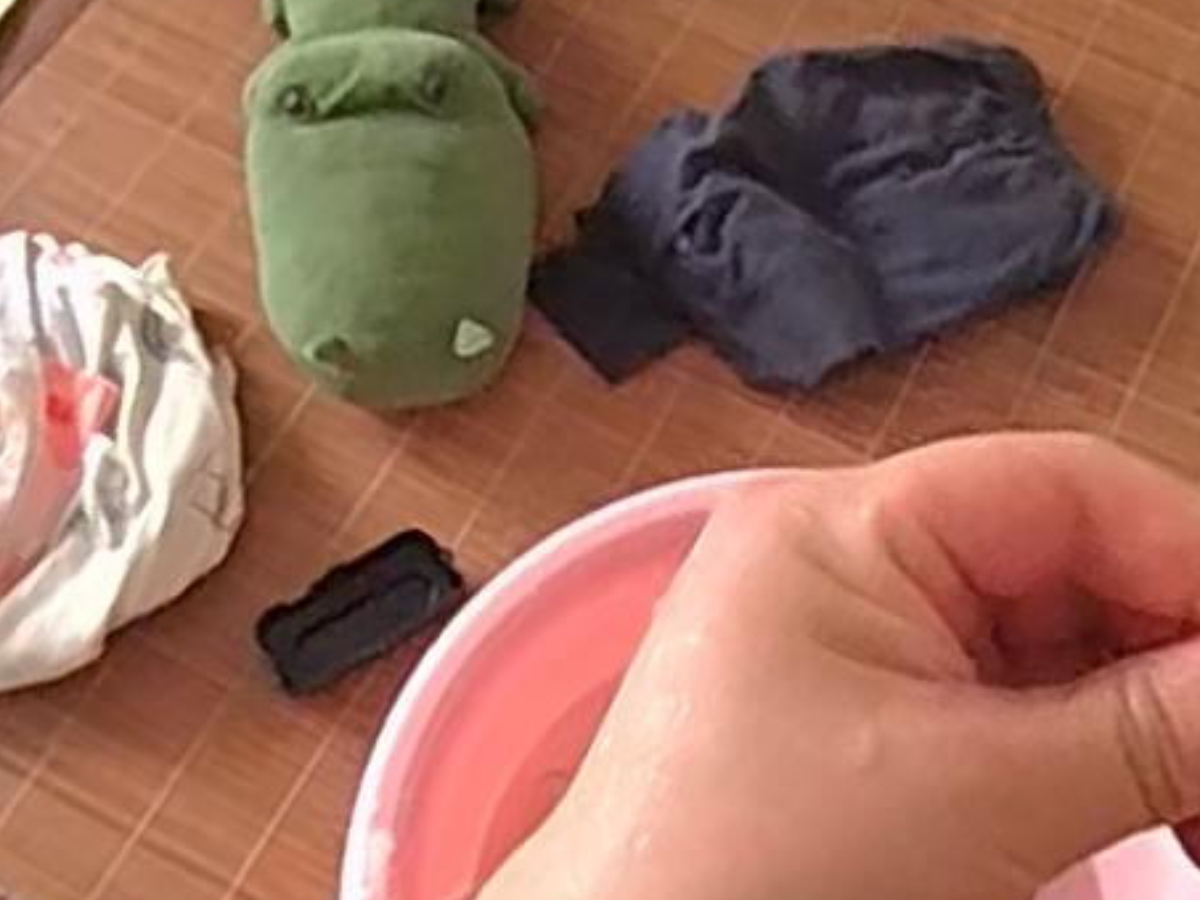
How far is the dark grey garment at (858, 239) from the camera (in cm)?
105.4
